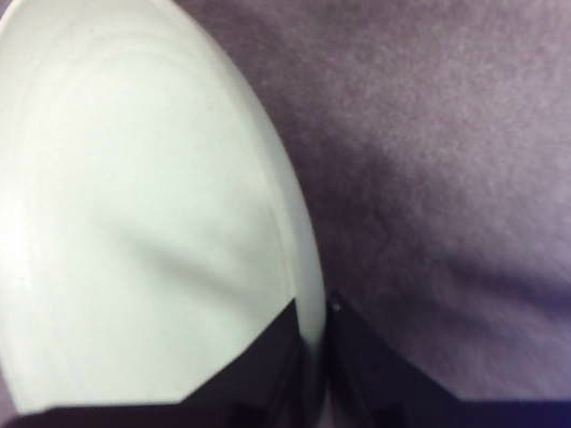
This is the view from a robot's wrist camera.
Q: Give me the range from the camera to the green plate located at (126, 220).
A: About 191 mm.
Q: Along the viewing direction, how far away is point (171, 269)?
A: About 181 mm.
Q: Where along the depth axis is point (79, 49), counting from the camera?
A: About 178 mm.
Q: How far back from the lens is point (433, 292)?
A: About 150 mm.
Q: Say whether point (536, 167) is located less than 200 mm from the camera that shot this. Write 1 for yes and 0 for no.
A: 1
Q: Camera-to-point (17, 336) range?
A: About 229 mm.
Q: i need the depth for point (476, 338)
A: About 144 mm.
